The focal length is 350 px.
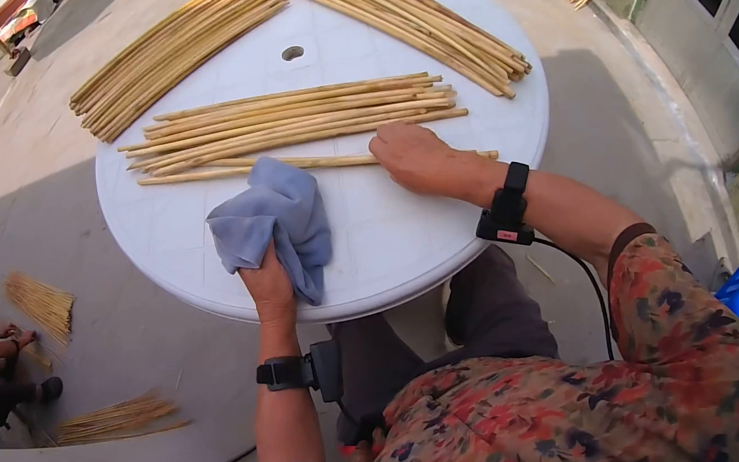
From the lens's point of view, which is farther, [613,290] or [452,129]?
[452,129]

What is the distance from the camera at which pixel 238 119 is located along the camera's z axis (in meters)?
0.49

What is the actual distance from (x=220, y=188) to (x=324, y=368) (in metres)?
0.29

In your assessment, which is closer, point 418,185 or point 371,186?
point 418,185

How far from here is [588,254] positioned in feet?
1.00

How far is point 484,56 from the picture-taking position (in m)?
0.48

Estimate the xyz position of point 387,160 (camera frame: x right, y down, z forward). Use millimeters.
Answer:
(22, -84, 407)

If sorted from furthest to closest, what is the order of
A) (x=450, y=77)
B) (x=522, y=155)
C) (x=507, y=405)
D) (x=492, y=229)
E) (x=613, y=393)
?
(x=450, y=77), (x=522, y=155), (x=492, y=229), (x=507, y=405), (x=613, y=393)

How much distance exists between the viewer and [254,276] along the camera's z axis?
357 millimetres

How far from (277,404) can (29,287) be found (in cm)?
192.8

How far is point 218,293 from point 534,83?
23.21 inches

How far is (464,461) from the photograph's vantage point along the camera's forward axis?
0.21m

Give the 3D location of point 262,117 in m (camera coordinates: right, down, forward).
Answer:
(-0.159, -0.170, 0.481)

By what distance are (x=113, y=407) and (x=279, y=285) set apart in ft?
4.29

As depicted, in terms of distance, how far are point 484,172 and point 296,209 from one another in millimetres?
214

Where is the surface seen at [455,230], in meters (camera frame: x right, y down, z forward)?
(0.110, 0.000, 0.431)

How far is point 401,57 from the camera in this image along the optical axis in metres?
0.52

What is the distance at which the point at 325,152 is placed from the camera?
476 mm

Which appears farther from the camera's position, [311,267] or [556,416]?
[311,267]

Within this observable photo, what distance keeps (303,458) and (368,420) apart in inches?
7.09

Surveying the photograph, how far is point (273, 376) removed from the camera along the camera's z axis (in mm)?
333

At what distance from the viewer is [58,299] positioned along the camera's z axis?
1.14m

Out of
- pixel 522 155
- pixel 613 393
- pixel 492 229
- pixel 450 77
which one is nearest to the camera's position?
pixel 613 393
